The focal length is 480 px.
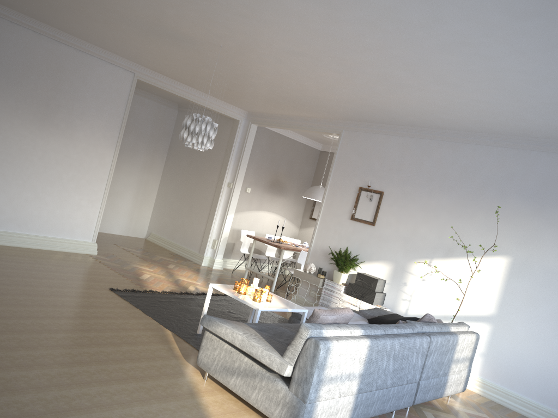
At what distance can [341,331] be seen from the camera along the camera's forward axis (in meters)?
3.20

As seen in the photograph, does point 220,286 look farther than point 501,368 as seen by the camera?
No

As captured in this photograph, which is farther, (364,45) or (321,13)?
(364,45)

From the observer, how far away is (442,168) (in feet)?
19.2

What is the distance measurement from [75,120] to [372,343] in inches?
200

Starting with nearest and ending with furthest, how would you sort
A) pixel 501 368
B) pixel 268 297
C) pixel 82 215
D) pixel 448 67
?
pixel 448 67 → pixel 268 297 → pixel 501 368 → pixel 82 215

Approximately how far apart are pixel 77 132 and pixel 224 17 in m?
3.43

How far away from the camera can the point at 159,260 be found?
310 inches

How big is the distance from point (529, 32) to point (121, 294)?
14.6ft

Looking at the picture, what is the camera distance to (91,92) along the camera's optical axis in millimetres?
6520

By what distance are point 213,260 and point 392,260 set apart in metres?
3.47

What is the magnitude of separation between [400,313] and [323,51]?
3.35 meters

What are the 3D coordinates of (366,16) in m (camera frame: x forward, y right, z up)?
(3.23, 0.59, 1.34)

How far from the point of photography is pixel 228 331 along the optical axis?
3388 mm

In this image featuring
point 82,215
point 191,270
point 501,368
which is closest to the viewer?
point 501,368

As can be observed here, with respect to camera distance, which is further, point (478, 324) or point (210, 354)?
point (478, 324)

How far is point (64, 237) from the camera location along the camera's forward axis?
668 centimetres

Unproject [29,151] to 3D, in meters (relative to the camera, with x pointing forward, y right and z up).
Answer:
(6.13, -3.16, 0.83)

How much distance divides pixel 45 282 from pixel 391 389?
3592 millimetres

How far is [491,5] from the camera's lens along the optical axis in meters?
2.66

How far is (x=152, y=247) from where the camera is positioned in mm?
8915

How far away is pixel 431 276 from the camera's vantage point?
574cm

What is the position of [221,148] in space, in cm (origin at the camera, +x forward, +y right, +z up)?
(861, -102, 122)
